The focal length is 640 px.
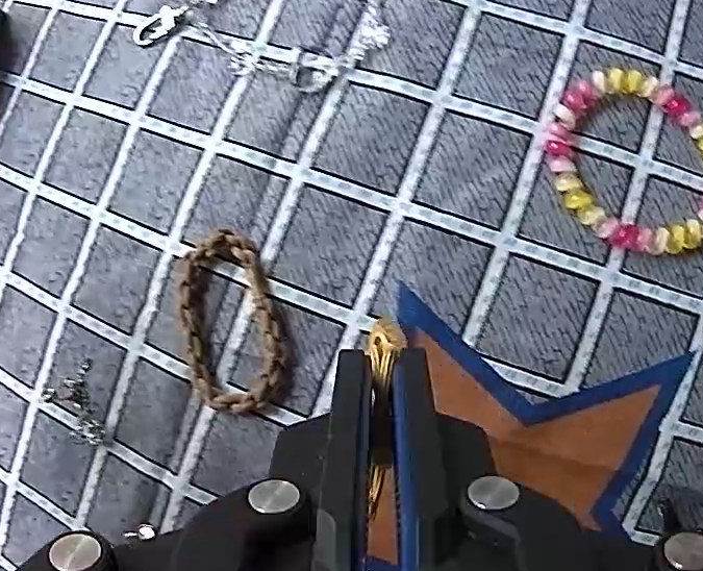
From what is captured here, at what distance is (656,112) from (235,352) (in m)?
0.182

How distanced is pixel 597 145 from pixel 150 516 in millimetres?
224

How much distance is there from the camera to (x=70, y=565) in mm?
67

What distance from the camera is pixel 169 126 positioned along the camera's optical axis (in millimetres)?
253

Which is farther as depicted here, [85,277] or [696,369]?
[85,277]

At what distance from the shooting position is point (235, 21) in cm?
25.2

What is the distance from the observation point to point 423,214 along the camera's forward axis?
0.228m

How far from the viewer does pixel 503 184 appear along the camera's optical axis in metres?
0.223

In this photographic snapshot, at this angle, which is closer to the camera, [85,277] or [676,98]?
[676,98]

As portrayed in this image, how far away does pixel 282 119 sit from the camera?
241mm

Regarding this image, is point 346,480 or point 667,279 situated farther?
point 667,279

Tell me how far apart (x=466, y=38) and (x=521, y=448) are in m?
0.154

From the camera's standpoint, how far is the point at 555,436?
8.32 inches

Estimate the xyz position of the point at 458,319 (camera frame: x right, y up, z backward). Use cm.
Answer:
(3.7, -1.2, -22.2)

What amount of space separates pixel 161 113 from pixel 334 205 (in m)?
0.087

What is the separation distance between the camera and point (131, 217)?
252 mm

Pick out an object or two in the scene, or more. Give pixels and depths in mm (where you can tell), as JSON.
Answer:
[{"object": "yellow elastic hair tie", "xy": [382, 340]}, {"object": "crystal chain", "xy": [278, 30]}, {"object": "small earring", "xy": [78, 405], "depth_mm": 247}, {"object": "pink-and-yellow bead bracelet", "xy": [644, 162]}, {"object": "brown braided tie", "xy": [230, 322]}]

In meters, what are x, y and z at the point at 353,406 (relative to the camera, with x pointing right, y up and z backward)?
(0.000, -0.020, -0.106)
